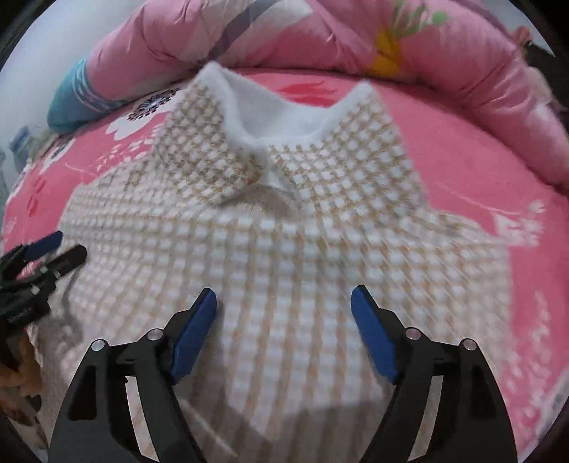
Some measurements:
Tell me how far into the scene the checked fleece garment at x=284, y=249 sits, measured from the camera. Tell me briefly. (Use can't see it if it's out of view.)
Estimated at 5.3 in.
